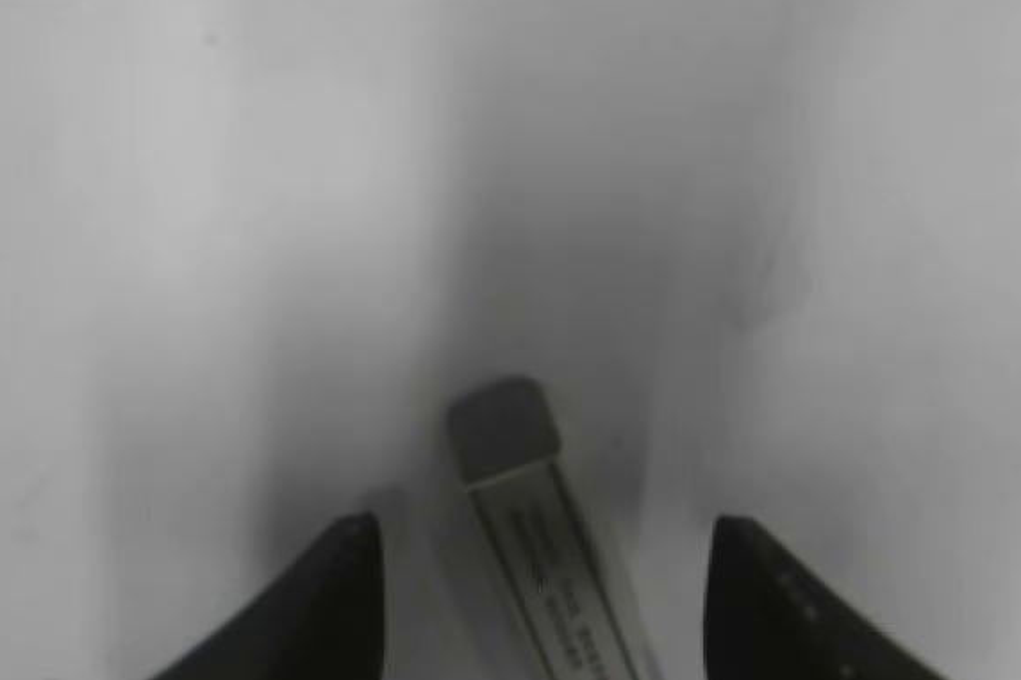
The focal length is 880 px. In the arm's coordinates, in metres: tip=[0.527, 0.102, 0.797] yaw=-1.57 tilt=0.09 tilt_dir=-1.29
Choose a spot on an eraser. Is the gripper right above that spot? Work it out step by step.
Eraser: pixel (554, 575)
Where the gripper would land: (536, 555)
Gap right in the image ≈ 0.003 m
Gap up in the image ≈ -0.003 m
Image right, in the arm's axes = (cos(yaw), sin(yaw)) = (cos(-1.57), sin(-1.57)) = (0.001, -1.000)
Image up, in the arm's axes = (-sin(yaw), cos(yaw)) = (1.000, 0.001)
Move = gap right × image right + gap up × image up = 0.003 × (0.001, -1.000) + (-0.003) × (1.000, 0.001) = (-0.003, -0.003) m
Goal = tip + move = (0.527, 0.102) + (-0.003, -0.003) = (0.524, 0.099) m
Distance to move = √((-0.003)² + (-0.003)²) = 0.004 m
Lined up (within 0.02 m)? 0.004 < 0.02, so yes
